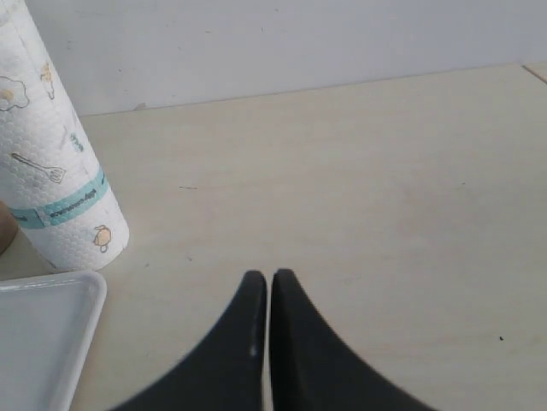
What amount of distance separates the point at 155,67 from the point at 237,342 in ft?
2.082

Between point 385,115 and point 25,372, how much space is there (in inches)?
19.24

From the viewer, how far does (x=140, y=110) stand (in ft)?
2.287

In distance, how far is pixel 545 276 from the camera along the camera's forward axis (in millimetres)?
330

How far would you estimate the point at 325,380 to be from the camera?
0.220 ft

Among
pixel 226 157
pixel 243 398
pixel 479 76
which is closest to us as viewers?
pixel 243 398

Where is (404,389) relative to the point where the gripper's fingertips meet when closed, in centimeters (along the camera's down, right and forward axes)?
(9.7, 8.6, 15.3)

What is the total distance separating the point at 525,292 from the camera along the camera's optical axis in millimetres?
321

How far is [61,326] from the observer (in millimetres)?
349

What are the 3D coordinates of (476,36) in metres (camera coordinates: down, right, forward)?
(-0.222, 0.300, 0.625)

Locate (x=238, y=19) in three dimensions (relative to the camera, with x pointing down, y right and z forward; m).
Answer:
(-0.242, -0.049, 0.609)

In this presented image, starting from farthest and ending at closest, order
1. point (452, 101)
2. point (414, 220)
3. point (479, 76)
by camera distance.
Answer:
point (479, 76), point (452, 101), point (414, 220)

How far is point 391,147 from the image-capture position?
509 millimetres

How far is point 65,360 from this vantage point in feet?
1.047

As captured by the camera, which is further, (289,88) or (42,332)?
(289,88)

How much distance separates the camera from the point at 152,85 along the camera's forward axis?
669 mm

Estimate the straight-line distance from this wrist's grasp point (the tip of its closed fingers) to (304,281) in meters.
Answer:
0.242

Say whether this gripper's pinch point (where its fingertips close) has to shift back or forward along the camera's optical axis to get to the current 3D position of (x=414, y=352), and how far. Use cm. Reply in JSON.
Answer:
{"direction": "forward", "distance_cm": 17.2}

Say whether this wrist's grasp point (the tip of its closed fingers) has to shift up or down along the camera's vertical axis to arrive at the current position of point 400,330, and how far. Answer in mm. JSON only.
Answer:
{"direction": "down", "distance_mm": 71}

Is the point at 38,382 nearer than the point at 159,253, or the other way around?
the point at 38,382

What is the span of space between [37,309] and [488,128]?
0.519 metres

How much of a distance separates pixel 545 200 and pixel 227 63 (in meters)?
0.457

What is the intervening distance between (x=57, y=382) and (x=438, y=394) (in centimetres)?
26.1

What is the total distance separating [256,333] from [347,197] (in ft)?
1.205

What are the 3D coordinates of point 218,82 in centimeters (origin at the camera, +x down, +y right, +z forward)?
(-16.6, -8.5, 66.7)

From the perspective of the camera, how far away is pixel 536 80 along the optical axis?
23.74 inches
